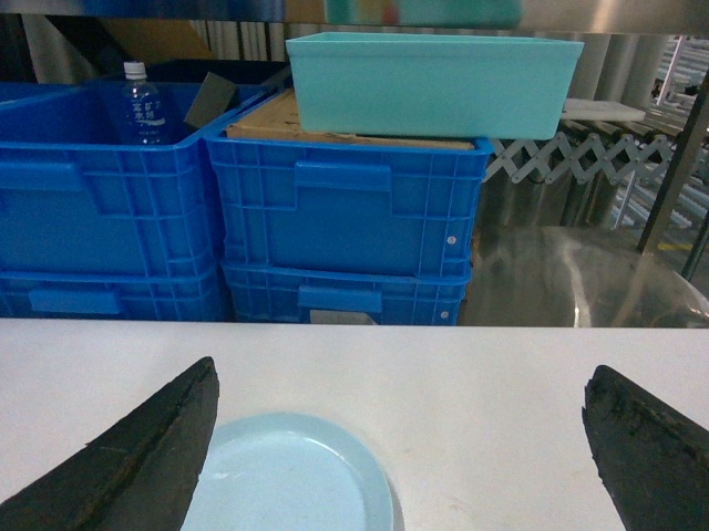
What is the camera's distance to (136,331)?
0.51 meters

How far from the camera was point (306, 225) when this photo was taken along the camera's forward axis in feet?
1.71

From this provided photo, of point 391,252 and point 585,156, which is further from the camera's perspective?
point 585,156

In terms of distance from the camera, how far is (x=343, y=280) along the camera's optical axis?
548 millimetres

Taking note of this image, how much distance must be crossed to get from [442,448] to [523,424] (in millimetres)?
88

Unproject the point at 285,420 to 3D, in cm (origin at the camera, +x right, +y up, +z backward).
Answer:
(-6.7, -12.9, -39.3)

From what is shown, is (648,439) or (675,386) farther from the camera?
(675,386)

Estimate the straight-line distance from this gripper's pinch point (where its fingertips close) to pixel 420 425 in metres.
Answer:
0.33

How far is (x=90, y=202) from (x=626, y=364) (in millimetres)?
613

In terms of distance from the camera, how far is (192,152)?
1.547 feet

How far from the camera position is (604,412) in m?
0.09

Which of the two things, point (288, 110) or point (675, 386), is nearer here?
point (675, 386)

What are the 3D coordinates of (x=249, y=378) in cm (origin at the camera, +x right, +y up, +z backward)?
(-11.3, -10.6, -45.4)

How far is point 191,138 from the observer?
1.570 feet

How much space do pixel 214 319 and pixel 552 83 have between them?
490 millimetres

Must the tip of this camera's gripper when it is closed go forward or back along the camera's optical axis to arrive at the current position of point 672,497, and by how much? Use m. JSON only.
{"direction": "back", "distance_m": 0.026}

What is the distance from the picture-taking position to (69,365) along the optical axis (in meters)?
0.46

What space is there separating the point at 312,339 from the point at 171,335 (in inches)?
6.37

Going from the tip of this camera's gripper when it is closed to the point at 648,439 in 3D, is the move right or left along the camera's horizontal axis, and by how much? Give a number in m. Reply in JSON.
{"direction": "right", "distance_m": 0.043}

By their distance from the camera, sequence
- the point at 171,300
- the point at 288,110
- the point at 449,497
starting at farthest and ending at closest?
the point at 288,110, the point at 171,300, the point at 449,497

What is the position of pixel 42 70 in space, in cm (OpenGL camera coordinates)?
(-87.2, 56.6, -121.5)

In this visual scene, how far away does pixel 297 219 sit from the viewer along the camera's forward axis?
51.9 cm

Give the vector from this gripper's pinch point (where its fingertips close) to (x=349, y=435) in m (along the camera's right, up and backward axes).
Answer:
(-0.019, -0.112, -0.272)

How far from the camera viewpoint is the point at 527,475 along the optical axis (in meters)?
0.37

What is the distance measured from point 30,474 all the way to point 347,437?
255 mm

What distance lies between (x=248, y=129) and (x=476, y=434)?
40.3 cm

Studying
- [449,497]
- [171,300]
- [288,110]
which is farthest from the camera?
[288,110]
